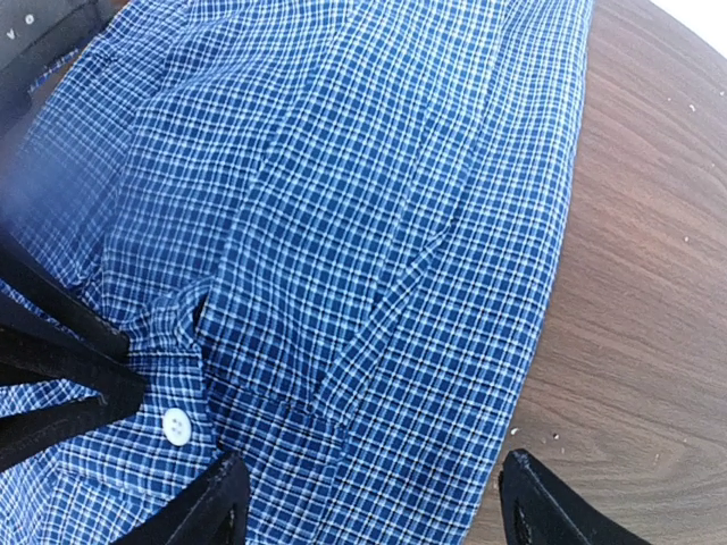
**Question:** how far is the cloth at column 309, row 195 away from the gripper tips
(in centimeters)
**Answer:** ~9.9 cm

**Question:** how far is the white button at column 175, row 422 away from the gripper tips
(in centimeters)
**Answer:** ~6.7 cm

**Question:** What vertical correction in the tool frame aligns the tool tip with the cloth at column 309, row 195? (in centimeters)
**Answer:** up 5.6 cm

